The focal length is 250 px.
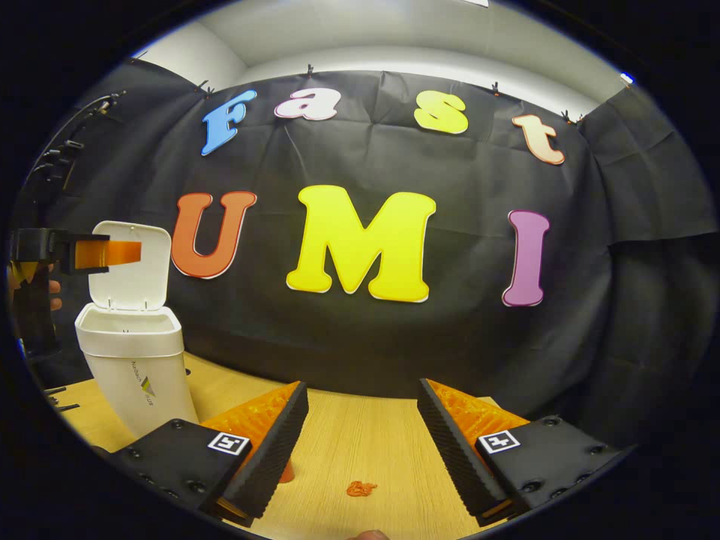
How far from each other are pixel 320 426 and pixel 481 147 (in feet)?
3.147

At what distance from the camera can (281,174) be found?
0.591 meters

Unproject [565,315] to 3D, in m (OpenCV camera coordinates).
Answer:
(0.709, 0.171, 0.588)

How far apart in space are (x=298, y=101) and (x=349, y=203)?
459mm

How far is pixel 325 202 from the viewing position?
0.589 m

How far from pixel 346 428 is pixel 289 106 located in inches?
40.17

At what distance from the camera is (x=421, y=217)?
0.581 metres

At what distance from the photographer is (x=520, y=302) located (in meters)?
0.588

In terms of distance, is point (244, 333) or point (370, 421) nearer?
point (370, 421)

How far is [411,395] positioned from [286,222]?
66.2 cm

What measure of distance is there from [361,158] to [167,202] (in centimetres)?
59.3

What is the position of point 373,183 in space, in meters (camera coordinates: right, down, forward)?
(0.035, -0.255, 0.584)

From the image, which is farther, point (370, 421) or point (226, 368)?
point (226, 368)

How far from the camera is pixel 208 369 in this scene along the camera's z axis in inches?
21.85

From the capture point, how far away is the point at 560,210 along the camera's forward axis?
571 millimetres

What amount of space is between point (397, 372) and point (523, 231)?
0.591 metres

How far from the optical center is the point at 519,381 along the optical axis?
60.4cm

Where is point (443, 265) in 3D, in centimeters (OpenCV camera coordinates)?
(21.5, -1.3, 58.8)

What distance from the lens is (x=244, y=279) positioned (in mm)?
603

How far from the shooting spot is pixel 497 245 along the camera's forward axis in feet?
1.910
